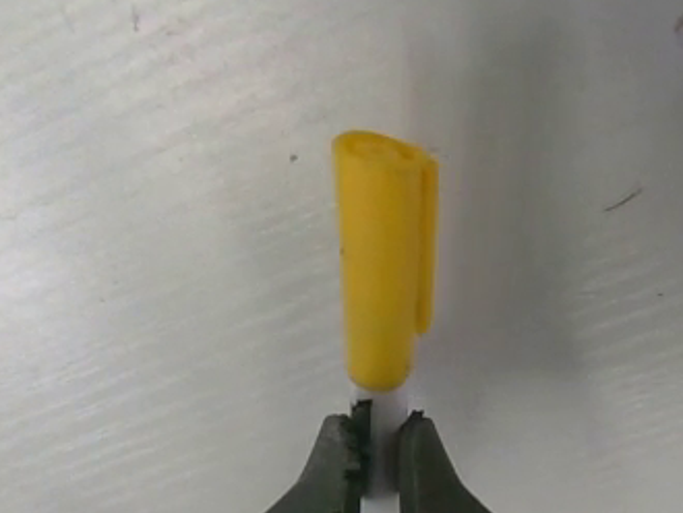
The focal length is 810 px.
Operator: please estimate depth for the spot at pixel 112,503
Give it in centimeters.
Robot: roughly 18.5 centimeters
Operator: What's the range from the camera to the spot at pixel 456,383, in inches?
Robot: roughly 6.2 inches
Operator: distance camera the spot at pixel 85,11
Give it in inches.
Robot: roughly 5.4 inches
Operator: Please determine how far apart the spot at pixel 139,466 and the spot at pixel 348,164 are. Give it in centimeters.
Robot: roughly 10.2 centimeters
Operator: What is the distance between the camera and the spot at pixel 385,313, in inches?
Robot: roughly 4.7 inches
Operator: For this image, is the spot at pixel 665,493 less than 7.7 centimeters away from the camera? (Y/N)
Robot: N
